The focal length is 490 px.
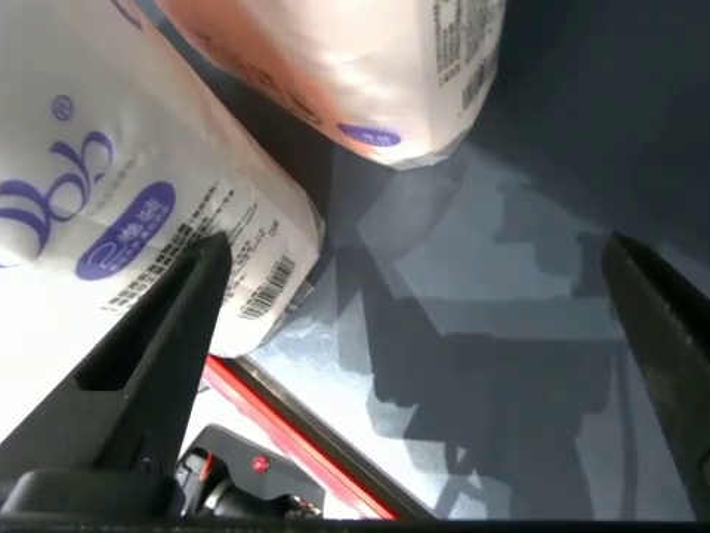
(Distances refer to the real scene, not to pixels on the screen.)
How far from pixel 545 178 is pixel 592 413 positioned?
97mm

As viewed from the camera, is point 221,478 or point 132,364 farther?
point 221,478

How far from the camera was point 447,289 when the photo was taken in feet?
0.664

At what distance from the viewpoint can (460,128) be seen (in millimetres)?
191

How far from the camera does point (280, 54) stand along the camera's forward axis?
0.149m

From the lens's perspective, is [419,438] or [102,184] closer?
[102,184]

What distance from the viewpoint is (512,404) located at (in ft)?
0.626

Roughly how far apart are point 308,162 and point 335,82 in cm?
7.1

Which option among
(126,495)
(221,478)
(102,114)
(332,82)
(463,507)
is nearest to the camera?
(126,495)

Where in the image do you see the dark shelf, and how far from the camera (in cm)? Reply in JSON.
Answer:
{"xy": [525, 193], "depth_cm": 20.1}

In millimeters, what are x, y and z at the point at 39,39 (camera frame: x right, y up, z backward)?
(-49, 35, -76)

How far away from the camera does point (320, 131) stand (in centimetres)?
21.3

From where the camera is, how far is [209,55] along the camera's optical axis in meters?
0.216

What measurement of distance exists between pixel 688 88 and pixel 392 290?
0.489 feet

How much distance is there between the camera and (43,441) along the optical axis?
0.073 m

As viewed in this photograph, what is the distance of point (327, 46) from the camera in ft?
0.435

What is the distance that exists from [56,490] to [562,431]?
17.4 centimetres

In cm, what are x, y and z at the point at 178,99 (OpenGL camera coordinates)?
(-3.7, 3.5, -10.3)
